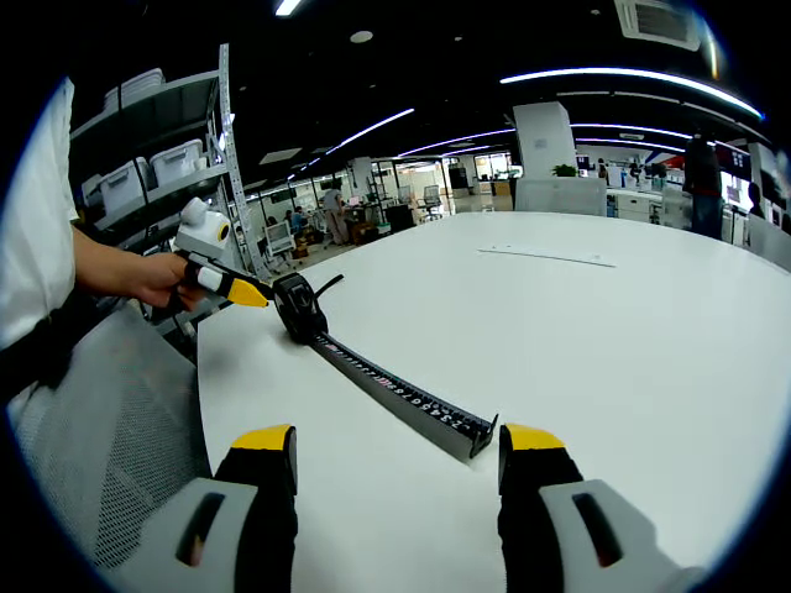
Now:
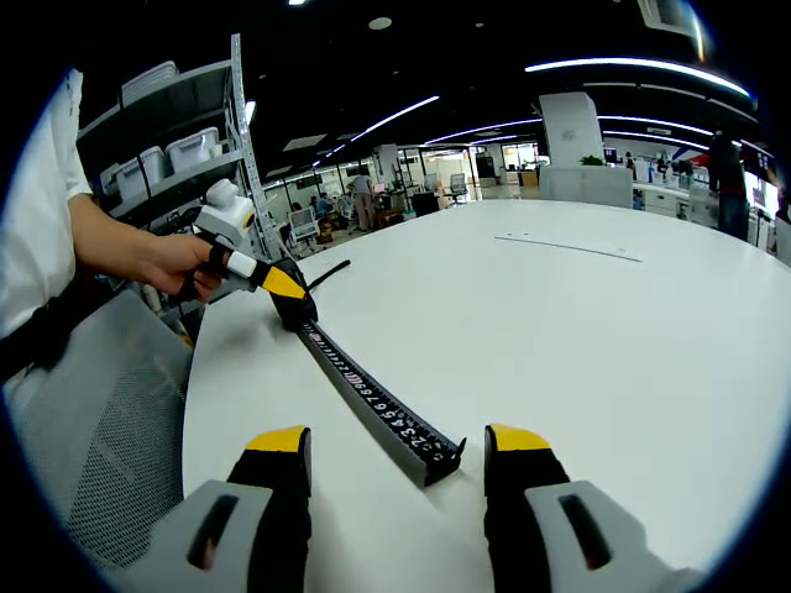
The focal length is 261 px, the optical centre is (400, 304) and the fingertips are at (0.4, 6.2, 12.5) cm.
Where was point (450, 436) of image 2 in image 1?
[483, 417]
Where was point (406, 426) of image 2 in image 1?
[442, 414]
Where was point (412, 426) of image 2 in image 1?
[448, 413]
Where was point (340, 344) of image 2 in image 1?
[358, 352]
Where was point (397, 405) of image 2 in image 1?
[430, 399]
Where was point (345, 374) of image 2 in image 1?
[374, 378]
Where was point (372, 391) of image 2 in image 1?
[404, 389]
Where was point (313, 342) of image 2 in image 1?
[331, 352]
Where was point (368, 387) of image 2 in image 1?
[399, 387]
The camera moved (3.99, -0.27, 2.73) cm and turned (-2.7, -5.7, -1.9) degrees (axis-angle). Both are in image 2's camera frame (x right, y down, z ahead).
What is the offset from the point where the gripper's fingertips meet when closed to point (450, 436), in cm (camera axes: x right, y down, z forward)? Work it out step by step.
In image 1: (483, 417)
Lens distortion: small
With the camera's turn undone = (483, 417) rotated by (2.7, 5.7, 1.9) degrees = (507, 410)
Disparity in x = 507 − 450 = 57 px
Pixels from centre = 507 − 400 = 107 px
Depth = (focal length × move right − pixels from centre × move ahead) / disparity = (261 × 3.99 − 107 × 2.73) / 57 = (1041.39 − 292.11) / 57 = 749.28 / 57 = 13.1 cm
Right of the camera ≈ 2.8 cm
Down from the camera ≈ 7.4 cm
Offset = (right, down, depth) − fingertips = (2.8, 7.4, 13.1) − (0.4, 6.2, 12.5) = (2.4, 1.2, 0.6) cm
If I closed now, would that point be between the fingertips? maybe
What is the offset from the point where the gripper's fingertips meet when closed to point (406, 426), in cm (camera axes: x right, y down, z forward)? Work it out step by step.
In image 1: (442, 414)
Lens distortion: small
With the camera's turn undone = (442, 414) rotated by (2.7, 5.7, 1.9) degrees = (465, 404)
Disparity in x = 465 − 406 = 59 px
Pixels from centre = 465 − 400 = 65 px
Depth = (focal length × move right − pixels from centre × move ahead) / disparity = (261 × 3.99 − 65 × 2.73) / 59 = (1041.39 − 177.45) / 59 = 863.94 / 59 = 14.6 cm
Right of the camera ≈ 0.4 cm
Down from the camera ≈ 7.4 cm
Offset = (right, down, depth) − fingertips = (0.4, 7.4, 14.6) − (0.4, 6.2, 12.5) = (0.0, 1.2, 2.1) cm
If I closed now, would that point be between the fingertips? no
